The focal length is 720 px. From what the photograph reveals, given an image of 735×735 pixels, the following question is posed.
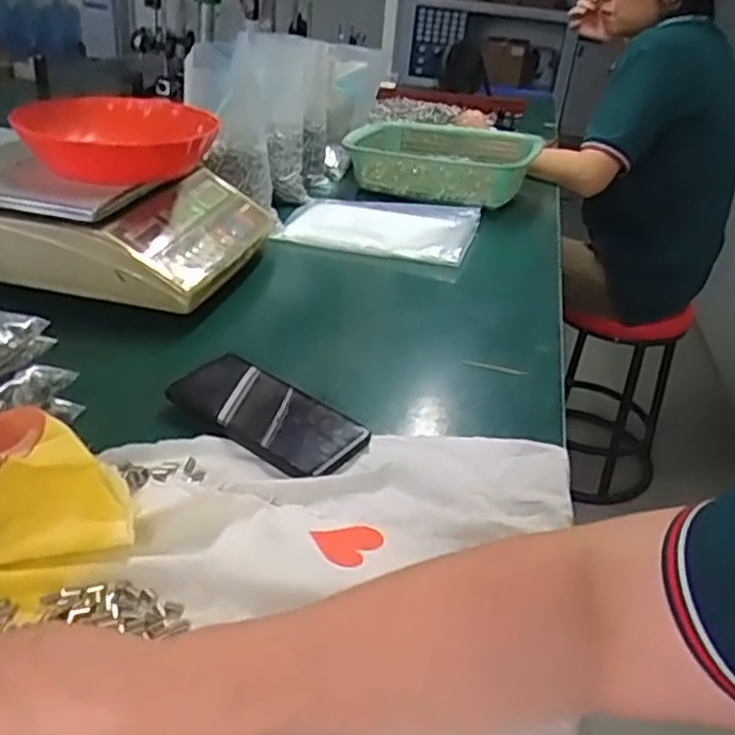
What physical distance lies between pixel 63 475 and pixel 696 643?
35.1 centimetres

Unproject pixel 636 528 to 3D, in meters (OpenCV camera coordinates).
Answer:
(0.127, 0.076, 0.339)

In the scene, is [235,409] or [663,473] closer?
[235,409]

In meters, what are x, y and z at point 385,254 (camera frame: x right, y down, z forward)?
(0.022, -0.144, 0.918)

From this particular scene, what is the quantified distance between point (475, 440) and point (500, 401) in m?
0.080

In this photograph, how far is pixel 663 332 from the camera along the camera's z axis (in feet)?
4.932

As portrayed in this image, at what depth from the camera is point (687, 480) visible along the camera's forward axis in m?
2.018

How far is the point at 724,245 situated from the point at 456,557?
4.779 ft

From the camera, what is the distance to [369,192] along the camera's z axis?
116.6 centimetres

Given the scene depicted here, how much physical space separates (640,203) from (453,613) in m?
1.206

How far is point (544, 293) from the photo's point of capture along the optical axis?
2.825 ft

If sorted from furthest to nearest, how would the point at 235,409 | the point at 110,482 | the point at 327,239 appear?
the point at 327,239, the point at 235,409, the point at 110,482

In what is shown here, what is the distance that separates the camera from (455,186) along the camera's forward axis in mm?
1076

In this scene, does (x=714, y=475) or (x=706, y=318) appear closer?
(x=706, y=318)

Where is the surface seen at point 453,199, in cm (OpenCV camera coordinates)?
(12.8, -25.0, 106.9)

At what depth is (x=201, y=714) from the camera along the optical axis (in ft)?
0.930

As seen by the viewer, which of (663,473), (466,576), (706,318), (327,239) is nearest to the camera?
(466,576)

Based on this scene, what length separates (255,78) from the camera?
985 millimetres

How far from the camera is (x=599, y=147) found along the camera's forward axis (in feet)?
3.965

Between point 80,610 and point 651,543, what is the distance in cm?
30.6

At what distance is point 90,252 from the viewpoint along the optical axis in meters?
0.690

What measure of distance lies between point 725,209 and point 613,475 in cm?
62.3

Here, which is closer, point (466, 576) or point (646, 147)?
point (466, 576)
